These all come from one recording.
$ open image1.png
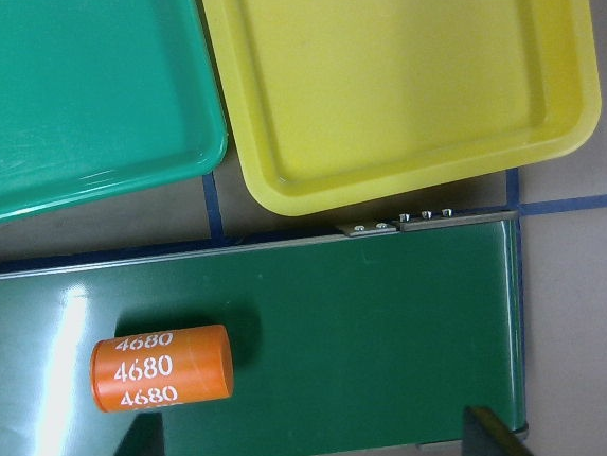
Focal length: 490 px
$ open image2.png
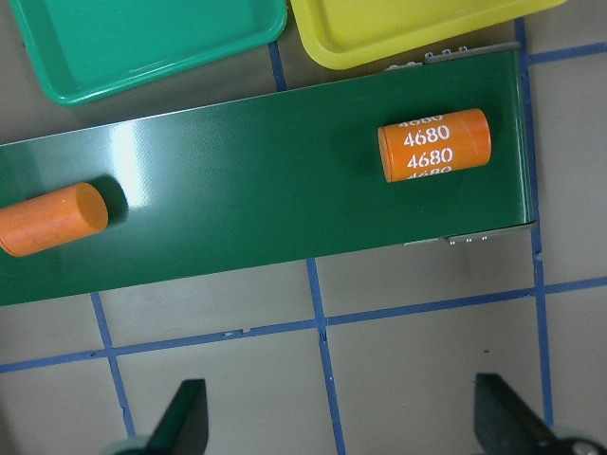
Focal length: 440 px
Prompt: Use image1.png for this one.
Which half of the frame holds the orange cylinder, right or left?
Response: Left.

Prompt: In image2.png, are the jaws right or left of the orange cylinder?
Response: Right.

